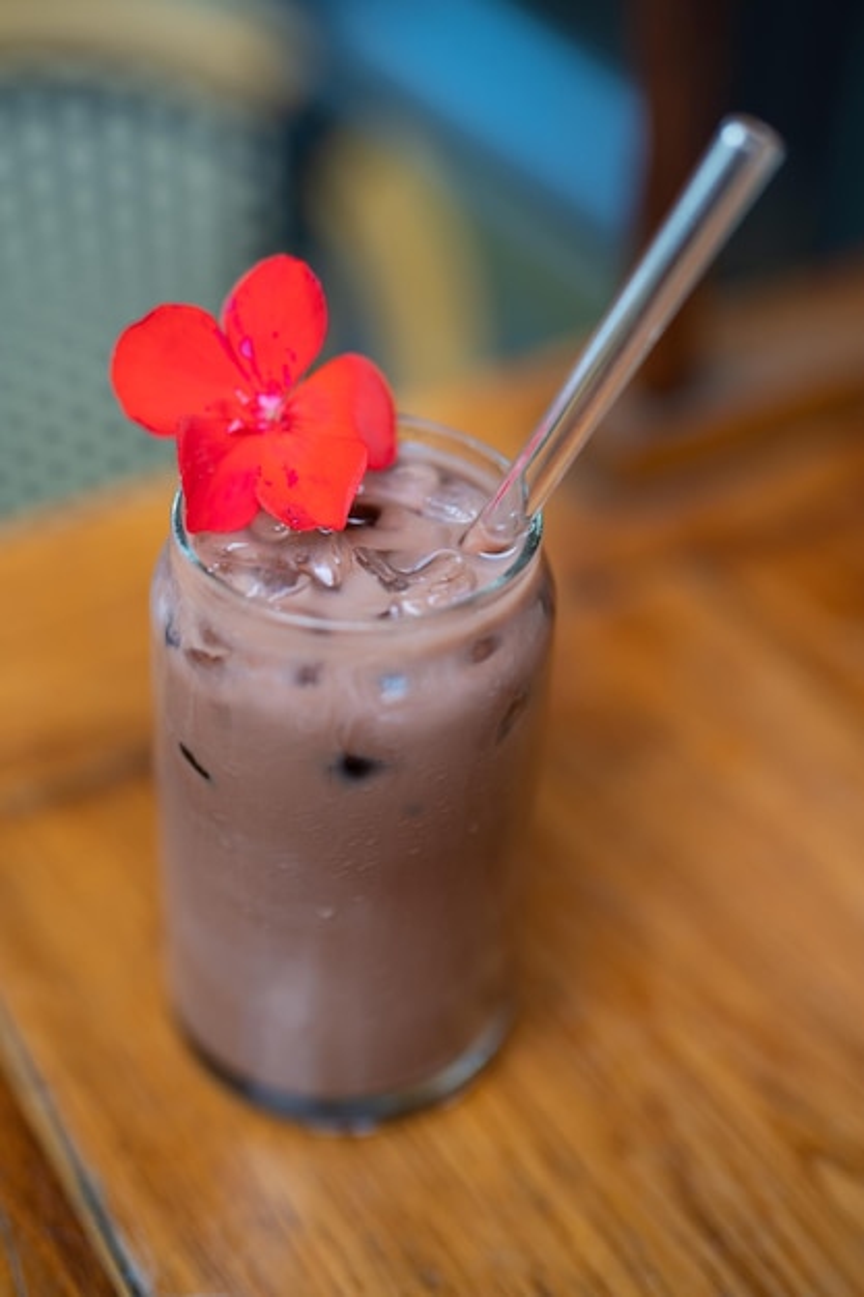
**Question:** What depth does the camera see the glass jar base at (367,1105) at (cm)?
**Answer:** 49.8

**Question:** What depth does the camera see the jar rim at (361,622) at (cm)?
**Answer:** 43.4

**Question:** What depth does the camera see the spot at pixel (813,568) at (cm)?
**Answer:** 63.9

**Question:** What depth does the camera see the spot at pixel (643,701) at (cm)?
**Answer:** 59.6

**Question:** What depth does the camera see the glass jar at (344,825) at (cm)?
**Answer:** 45.3

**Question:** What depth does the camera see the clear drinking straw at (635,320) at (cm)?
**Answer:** 43.6

